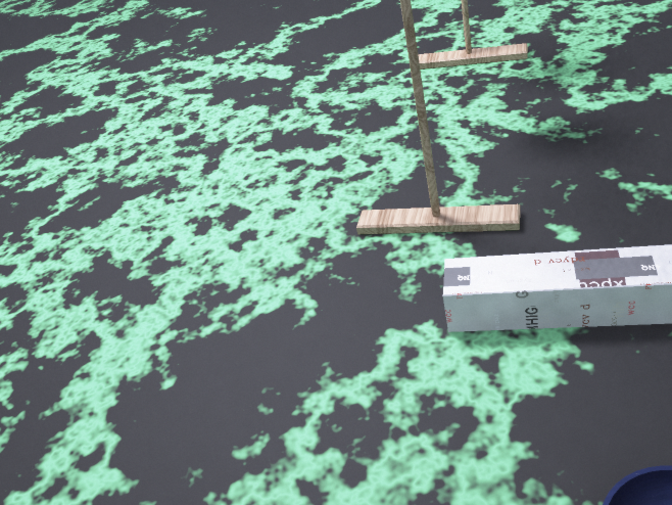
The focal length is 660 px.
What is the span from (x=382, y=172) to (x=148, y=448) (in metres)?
0.399

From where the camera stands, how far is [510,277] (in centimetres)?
51.8

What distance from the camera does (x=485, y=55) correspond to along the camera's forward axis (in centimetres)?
92.3

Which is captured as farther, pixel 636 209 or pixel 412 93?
pixel 412 93

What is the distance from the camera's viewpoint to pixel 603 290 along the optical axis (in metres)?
0.490

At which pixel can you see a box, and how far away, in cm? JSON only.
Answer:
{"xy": [577, 288], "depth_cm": 49.3}

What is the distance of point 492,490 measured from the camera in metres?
0.426

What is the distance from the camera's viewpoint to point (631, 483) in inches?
15.18

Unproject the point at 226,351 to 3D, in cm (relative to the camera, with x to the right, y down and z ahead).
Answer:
(-9.6, 8.7, 58.5)

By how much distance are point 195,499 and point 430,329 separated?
225mm

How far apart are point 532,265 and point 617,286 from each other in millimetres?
66

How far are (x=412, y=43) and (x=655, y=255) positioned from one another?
255 mm

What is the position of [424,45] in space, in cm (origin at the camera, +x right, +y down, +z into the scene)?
(13.6, -31.8, 102.6)

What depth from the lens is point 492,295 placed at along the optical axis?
0.511 meters

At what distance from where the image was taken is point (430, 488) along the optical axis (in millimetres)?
437

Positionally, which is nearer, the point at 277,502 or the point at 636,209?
the point at 277,502

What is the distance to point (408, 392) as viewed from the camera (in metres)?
0.505
